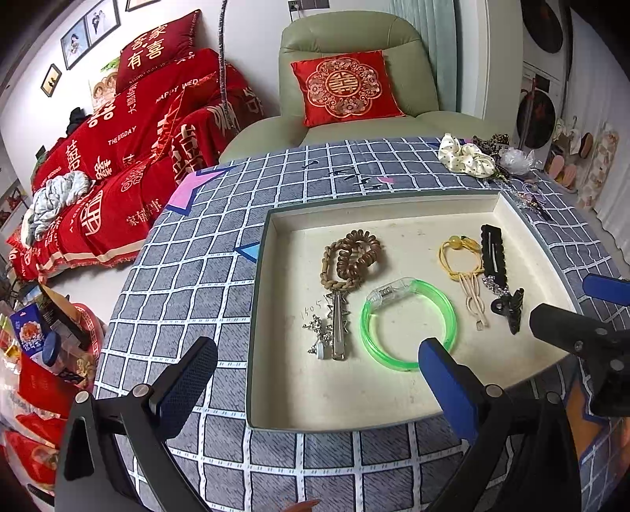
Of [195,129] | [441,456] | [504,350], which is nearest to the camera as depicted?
[441,456]

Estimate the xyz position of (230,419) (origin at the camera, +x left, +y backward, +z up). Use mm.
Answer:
(68, -153, -115)

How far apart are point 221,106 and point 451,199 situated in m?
0.968

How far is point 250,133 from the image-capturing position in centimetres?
69.9

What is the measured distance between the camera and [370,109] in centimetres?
79.5

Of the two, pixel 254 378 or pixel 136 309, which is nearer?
pixel 254 378

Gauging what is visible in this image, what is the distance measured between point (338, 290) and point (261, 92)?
163.2cm

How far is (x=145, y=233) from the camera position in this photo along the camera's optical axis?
37.63 inches

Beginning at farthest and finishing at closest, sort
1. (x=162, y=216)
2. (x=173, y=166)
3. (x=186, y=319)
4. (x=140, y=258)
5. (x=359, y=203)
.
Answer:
(x=173, y=166) → (x=162, y=216) → (x=140, y=258) → (x=359, y=203) → (x=186, y=319)

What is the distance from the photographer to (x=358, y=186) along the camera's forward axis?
319 millimetres

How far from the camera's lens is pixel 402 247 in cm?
23.5

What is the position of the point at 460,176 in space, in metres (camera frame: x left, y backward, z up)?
(-0.225, -0.315, 0.146)

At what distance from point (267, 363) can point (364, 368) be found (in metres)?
0.072

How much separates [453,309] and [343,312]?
0.313 ft

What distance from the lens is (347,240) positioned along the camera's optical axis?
0.745ft

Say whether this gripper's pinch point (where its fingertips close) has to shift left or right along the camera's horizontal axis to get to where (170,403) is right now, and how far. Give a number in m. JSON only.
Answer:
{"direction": "left", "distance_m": 0.051}

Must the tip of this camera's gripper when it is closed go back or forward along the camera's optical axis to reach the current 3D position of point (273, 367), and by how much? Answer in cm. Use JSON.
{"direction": "forward", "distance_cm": 4.2}

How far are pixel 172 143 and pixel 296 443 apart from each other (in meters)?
0.956

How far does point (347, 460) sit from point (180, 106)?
1.094m

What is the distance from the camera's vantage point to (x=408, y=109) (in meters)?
0.870

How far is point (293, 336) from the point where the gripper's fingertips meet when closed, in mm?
67

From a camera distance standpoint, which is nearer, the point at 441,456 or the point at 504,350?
the point at 441,456

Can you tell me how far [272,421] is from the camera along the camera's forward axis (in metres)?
0.147

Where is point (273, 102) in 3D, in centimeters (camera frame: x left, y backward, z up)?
(29.2, -131.8, 111.2)

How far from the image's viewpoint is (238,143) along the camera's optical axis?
0.665 meters

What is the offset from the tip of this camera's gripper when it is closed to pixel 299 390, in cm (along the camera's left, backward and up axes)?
(1.4, -3.2, -5.4)

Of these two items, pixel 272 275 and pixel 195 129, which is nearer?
pixel 272 275
